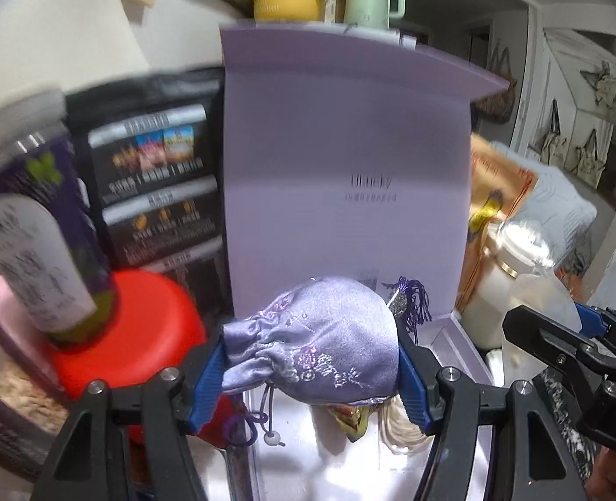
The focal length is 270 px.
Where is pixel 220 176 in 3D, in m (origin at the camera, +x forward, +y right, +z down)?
(0.185, -0.064, -0.054)

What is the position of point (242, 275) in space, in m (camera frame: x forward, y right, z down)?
(0.204, -0.051, 0.019)

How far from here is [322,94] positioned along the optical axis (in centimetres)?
17.8

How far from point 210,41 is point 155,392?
0.776 metres

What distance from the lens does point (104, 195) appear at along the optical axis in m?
0.138

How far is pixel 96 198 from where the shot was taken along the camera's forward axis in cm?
13.5

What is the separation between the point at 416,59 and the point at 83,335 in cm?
26.4

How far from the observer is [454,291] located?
0.827ft

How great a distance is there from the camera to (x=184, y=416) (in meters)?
0.061

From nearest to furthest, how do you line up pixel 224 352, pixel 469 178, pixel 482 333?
pixel 224 352 → pixel 469 178 → pixel 482 333

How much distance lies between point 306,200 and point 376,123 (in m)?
0.084

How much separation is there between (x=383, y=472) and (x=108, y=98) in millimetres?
362

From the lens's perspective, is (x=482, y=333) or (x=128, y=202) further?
(x=482, y=333)

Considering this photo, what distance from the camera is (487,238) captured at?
0.242 metres

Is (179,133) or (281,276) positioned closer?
(179,133)

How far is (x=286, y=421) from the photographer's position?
21.3 cm

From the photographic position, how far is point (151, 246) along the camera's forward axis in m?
0.168

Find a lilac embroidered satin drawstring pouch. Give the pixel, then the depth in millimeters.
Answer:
(313, 348), 88 millimeters
